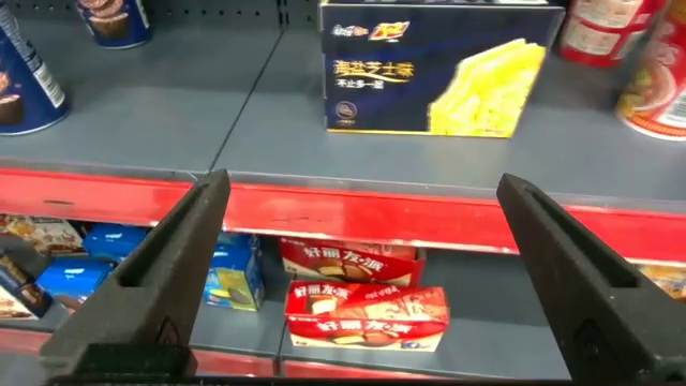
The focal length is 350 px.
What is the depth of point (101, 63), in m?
0.40
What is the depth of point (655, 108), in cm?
28.9
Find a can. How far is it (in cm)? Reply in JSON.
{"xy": [115, 17], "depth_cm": 39.7}
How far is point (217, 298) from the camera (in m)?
0.58
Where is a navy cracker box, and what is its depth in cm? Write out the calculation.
Pixel: (434, 60)
Opposite edges: (324, 68), (539, 68)
Size in pixels = 539 - 324 = 215 px
True size ≈ 15.4 cm
Depth = focal length * true size / size in pixels = 350 * 15.4 / 215 = 25.1 cm
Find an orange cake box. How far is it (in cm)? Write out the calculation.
Pixel: (344, 315)
Opposite edges: (286, 312), (448, 320)
Size in pixels = sqrt((448 - 286)^2 + (320 - 312)^2) = 162 px
True size ≈ 22.5 cm
Depth = focal length * true size / size in pixels = 350 * 22.5 / 162 = 48.6 cm
